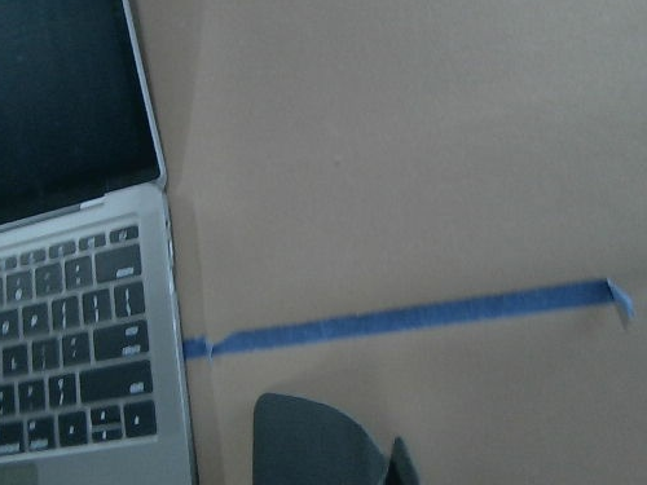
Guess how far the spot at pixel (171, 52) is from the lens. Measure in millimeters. 316
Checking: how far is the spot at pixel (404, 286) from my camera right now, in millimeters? 260
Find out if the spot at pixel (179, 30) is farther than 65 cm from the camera no
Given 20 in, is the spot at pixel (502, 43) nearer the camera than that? yes
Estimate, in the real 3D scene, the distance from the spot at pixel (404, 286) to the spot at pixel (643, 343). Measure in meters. 0.096
